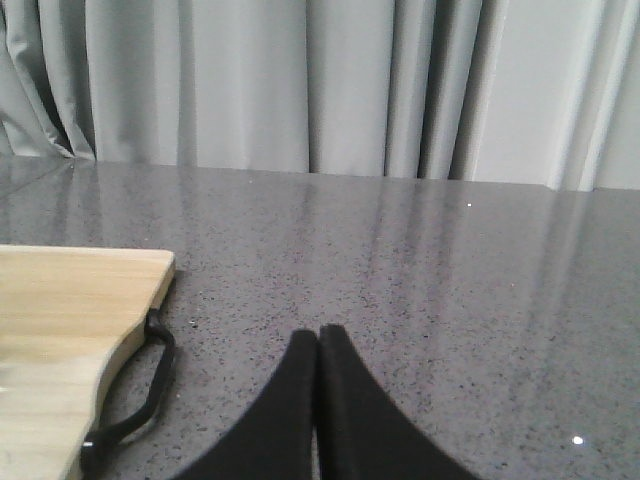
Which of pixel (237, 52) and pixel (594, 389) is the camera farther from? pixel (237, 52)
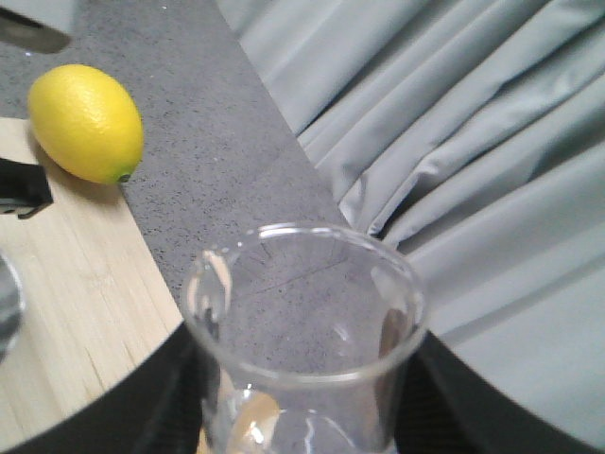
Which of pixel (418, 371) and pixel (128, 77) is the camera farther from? pixel (128, 77)
